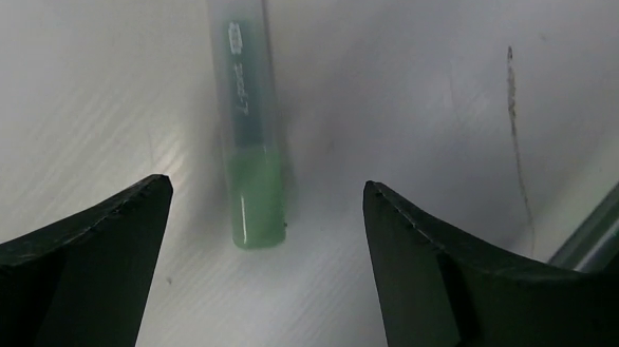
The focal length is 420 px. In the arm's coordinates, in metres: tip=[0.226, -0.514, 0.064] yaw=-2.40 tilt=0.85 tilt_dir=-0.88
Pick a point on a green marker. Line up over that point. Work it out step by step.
Green marker: at (254, 161)
Where the gripper would land: (263, 178)
Error right in the picture ≈ -0.005 m
Error up in the picture ≈ 0.007 m
Picture right, in the arm's axes = (cos(yaw), sin(yaw)) = (cos(-2.40), sin(-2.40)) = (-0.737, -0.675)
Picture up, in the arm's axes = (-sin(yaw), cos(yaw)) = (0.675, -0.737)
Move = error right × picture right + error up × picture up = -0.005 × (-0.737, -0.675) + 0.007 × (0.675, -0.737) = (0.008, -0.002) m
Target = tip + move = (0.226, -0.514) + (0.008, -0.002) = (0.234, -0.516) m
Distance to move = √(0.008² + (-0.002)²) = 0.008 m
Lined up to begin with (within 0.02 m)? 0.008 < 0.02, so yes
